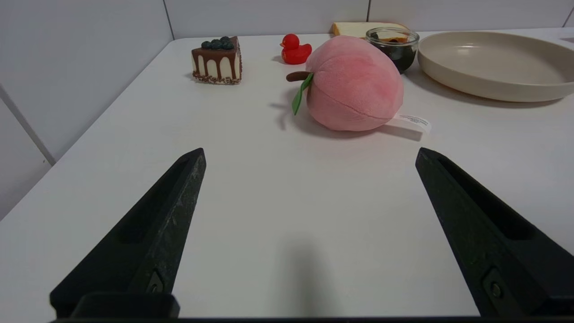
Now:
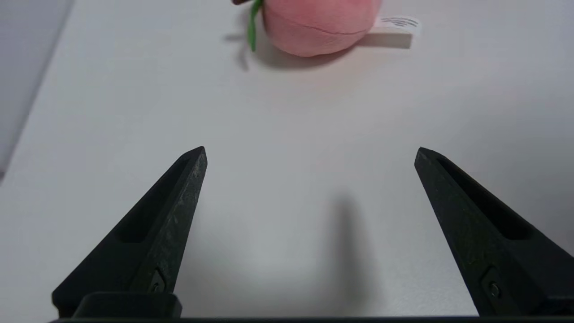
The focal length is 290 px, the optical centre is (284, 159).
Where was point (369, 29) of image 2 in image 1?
[389, 119]
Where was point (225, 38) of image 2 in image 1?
[271, 105]
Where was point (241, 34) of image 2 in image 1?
[285, 104]
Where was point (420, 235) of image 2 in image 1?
[415, 283]
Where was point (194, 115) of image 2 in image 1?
[233, 153]
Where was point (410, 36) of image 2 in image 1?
[420, 132]
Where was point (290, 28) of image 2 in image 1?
[328, 103]
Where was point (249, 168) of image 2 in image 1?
[271, 201]
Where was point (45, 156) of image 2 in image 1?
[97, 156]
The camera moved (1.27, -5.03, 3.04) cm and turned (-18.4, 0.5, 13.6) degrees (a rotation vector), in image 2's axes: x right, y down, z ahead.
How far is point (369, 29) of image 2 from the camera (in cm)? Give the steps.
Same point in image 1: (389, 119)
Lens distortion: small
Without the rotation = (389, 119) rotated by (18.4, -0.5, -13.6) degrees = (373, -10)
Disparity in y = -10 - 29 = -39 px
Pixels from centre = -10 - 159 = -169 px
Depth = (focal length * move down - pixels from centre * move ahead) / disparity = (290 * (-5.03) - (-169) * 3.04) / (-39) = (-1458.7 - (-513.76)) / (-39) = -944.94 / (-39) = 24.2 cm
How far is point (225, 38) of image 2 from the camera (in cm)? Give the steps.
Same point in image 1: (271, 105)
Lens distortion: small
Without the rotation = (271, 105) rotated by (18.4, -0.5, -13.6) degrees = (241, 5)
Disparity in y = 5 - 38 = -33 px
Pixels from centre = 5 - 159 = -154 px
Depth = (focal length * move down - pixels from centre * move ahead) / disparity = (290 * (-5.03) - (-154) * 3.04) / (-33) = (-1458.7 - (-468.16)) / (-33) = -990.54 / (-33) = 30.0 cm
